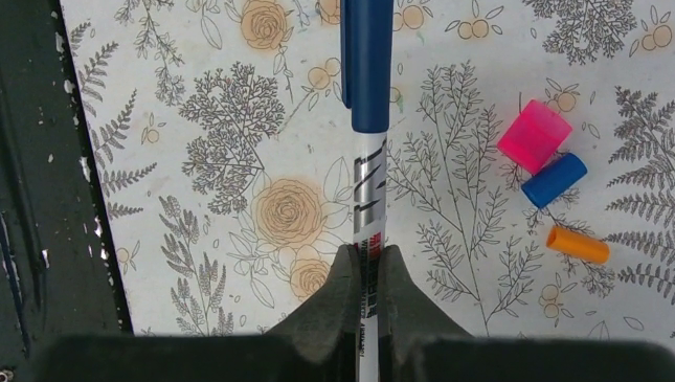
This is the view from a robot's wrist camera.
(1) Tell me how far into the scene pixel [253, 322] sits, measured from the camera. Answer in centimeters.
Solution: Roughly 26.8 centimeters from the viewpoint.
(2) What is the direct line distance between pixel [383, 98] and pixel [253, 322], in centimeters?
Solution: Around 18.6 centimeters, point to point.
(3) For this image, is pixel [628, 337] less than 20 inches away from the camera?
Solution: Yes.
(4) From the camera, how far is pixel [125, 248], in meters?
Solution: 0.276 meters from the camera.
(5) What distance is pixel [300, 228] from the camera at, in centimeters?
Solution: Estimated at 26.0 centimeters.
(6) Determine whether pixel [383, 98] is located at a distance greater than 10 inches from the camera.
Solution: No.
